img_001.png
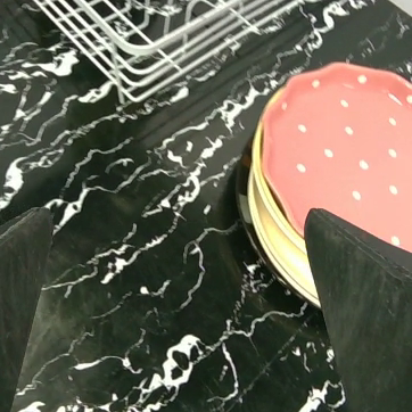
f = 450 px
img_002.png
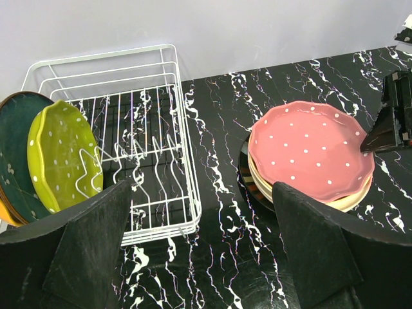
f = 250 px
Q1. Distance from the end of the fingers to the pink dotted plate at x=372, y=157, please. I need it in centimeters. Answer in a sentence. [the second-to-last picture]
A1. Measured at the fingertips, my distance to the pink dotted plate at x=372, y=157 is 28.7 centimetres.

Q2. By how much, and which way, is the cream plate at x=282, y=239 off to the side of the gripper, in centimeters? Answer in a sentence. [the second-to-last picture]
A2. Measured sideways from the fingers, the position of the cream plate at x=282, y=239 is 8.1 centimetres to the right.

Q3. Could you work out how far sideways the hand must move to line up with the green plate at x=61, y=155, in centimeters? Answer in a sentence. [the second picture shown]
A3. The TCP must translate sideways to align with the green plate at x=61, y=155, by 21.7 centimetres to the left.

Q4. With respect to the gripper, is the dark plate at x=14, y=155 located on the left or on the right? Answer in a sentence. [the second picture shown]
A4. Aligning the TCP with the dark plate at x=14, y=155 requires a shift to the left.

